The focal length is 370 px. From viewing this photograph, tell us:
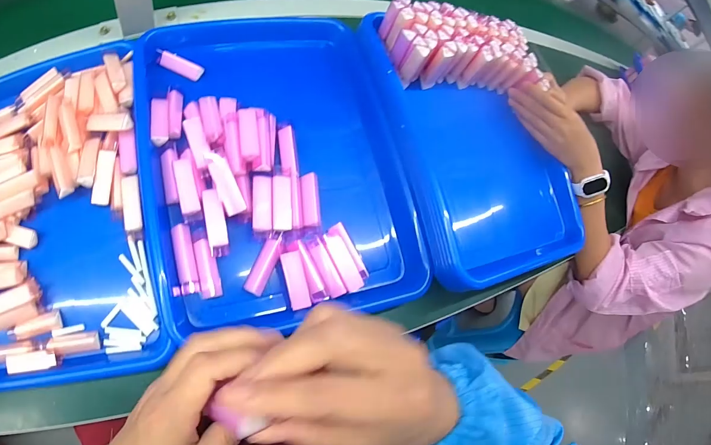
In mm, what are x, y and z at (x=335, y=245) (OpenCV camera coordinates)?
(-18, 20, 329)

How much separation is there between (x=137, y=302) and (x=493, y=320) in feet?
3.595

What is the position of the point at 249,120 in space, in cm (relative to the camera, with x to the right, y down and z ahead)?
(-9.4, -9.4, 31.4)

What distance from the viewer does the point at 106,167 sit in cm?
26.5

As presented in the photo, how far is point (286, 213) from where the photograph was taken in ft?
1.048

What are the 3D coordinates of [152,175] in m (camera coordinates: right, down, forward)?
(-0.172, -0.044, 0.277)

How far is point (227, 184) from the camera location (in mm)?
292

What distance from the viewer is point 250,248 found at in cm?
30.7

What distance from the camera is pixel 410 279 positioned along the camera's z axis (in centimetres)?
36.0

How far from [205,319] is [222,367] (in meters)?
0.124

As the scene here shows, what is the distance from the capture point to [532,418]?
22.6 centimetres

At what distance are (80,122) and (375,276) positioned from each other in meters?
0.326

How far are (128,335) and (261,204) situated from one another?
16.5 centimetres

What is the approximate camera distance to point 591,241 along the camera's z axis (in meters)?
0.451

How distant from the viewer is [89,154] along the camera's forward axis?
260 millimetres

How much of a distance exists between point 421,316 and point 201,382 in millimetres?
258

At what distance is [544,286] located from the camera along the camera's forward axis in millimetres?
751
